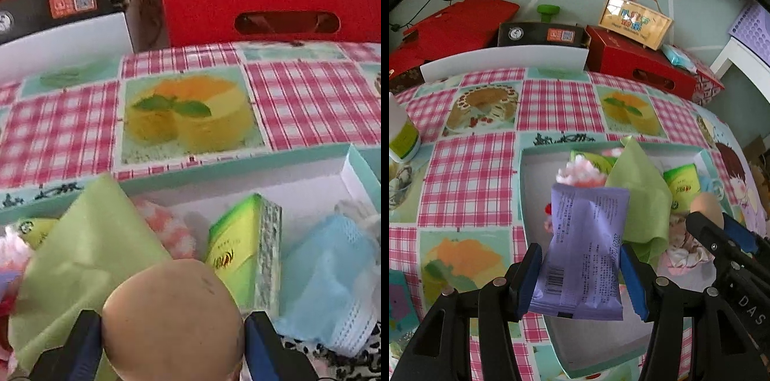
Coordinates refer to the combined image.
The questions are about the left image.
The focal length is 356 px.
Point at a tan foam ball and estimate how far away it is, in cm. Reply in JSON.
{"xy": [175, 330], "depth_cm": 10.8}
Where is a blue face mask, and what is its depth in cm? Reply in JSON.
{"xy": [331, 281], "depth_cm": 15.6}
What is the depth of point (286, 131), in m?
0.272
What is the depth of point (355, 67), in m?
0.310
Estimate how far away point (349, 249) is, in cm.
17.2
